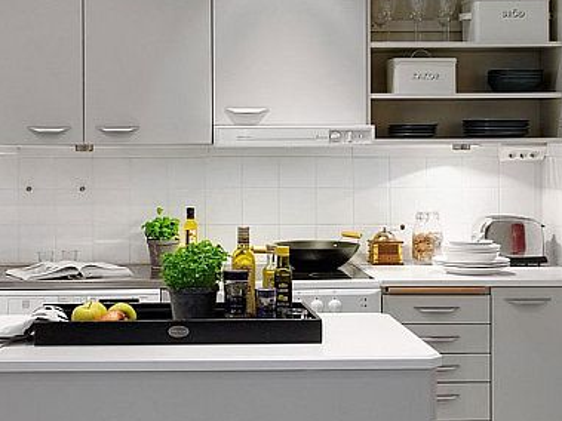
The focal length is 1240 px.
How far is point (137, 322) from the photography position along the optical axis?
2917 mm

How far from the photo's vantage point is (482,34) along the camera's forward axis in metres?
5.17

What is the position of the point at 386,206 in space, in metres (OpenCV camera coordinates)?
(0.46, -0.02, 5.51)

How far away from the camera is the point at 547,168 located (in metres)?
5.49

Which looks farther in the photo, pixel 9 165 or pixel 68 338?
pixel 9 165

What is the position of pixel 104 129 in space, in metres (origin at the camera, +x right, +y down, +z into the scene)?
(-0.72, -0.33, 4.99)

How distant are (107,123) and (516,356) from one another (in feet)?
6.09

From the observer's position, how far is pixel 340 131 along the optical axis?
16.7 ft

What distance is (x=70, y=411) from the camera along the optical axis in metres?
2.76

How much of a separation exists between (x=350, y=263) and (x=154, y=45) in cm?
128

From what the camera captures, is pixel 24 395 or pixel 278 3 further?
pixel 278 3

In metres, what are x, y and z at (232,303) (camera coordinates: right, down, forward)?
(-0.12, 0.23, 3.13)

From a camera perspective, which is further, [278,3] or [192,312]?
[278,3]

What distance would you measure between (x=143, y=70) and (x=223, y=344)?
90.7 inches

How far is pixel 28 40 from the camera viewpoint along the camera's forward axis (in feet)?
16.3

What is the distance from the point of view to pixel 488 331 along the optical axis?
4.82 m

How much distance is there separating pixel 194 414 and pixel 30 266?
2621 millimetres

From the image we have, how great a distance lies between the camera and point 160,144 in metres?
5.04

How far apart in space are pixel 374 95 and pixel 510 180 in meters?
0.82

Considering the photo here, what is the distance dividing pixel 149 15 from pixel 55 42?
1.29 feet

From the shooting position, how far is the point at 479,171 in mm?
5528
